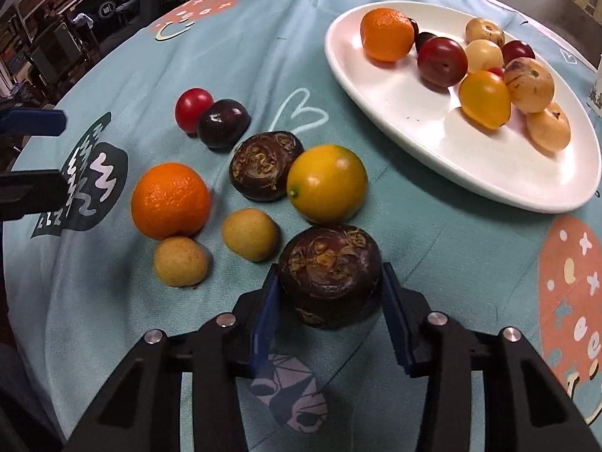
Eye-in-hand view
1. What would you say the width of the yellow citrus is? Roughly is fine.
38mm
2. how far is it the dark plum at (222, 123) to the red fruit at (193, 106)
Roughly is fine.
31mm
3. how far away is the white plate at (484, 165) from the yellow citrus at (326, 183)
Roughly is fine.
105mm
